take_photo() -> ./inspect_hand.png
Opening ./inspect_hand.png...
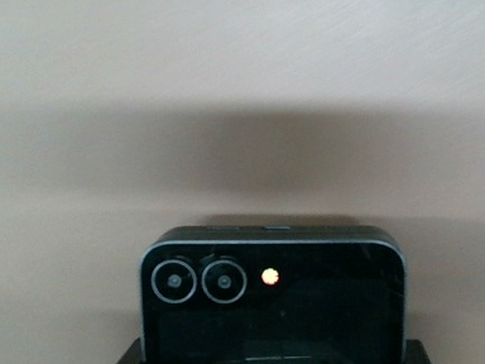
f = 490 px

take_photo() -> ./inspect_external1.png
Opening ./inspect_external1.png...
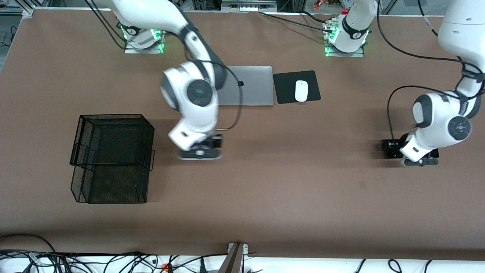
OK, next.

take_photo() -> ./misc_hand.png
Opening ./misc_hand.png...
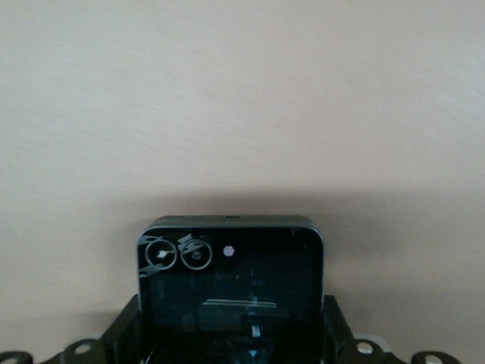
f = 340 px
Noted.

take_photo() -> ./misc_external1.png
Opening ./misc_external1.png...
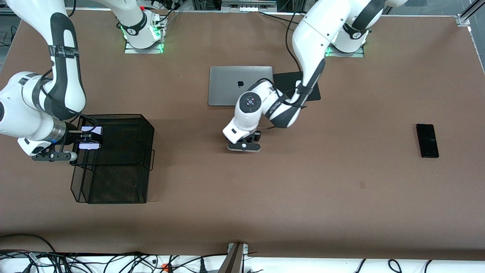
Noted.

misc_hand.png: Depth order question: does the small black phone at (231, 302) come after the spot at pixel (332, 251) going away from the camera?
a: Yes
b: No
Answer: b
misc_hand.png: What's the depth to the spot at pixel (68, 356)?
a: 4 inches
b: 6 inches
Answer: a
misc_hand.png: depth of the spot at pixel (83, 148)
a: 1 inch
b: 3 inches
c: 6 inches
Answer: c
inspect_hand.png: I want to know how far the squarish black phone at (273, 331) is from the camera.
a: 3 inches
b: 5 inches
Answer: b
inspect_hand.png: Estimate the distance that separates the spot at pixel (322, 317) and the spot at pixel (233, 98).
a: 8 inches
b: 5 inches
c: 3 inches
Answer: c
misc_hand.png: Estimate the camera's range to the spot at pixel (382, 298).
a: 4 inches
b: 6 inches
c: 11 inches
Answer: b
